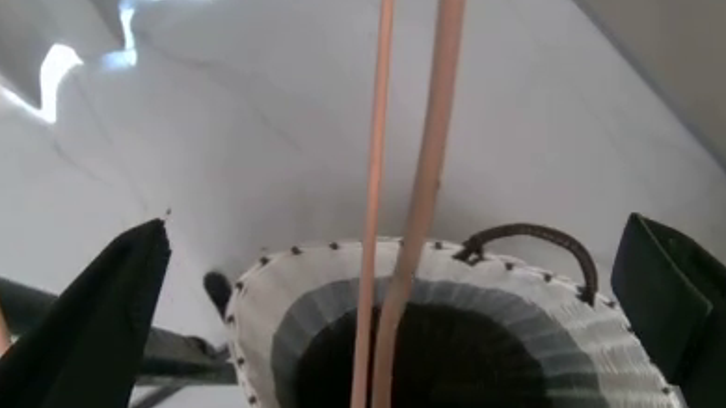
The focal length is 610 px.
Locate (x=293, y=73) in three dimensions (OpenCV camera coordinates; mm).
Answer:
(-134, -244, 1154)

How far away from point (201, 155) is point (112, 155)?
161 millimetres

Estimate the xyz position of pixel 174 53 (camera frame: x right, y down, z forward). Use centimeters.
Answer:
(-35.8, -28.3, 114.6)

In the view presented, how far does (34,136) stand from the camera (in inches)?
42.57

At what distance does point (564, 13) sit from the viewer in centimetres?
122.3

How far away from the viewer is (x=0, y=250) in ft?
3.350

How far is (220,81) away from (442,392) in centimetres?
68.8

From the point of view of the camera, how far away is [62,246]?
103.1 centimetres

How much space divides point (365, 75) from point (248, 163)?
279 millimetres

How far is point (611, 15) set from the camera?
1.187m

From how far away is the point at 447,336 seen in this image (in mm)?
911

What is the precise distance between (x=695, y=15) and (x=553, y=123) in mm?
283

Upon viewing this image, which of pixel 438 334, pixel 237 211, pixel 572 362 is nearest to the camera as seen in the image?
pixel 572 362

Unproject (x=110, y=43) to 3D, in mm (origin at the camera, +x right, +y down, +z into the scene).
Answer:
(-465, -293, 1113)

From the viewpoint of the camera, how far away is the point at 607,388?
70.2 centimetres

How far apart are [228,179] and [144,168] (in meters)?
0.153

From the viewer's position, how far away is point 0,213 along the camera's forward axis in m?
1.039

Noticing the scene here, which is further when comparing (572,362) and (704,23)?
(704,23)

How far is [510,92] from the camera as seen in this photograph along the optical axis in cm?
116.5

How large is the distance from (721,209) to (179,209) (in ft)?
3.237

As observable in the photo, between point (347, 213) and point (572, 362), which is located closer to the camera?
point (572, 362)

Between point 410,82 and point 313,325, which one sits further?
point 410,82

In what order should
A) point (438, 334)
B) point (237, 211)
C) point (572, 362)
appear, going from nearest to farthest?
point (572, 362), point (438, 334), point (237, 211)
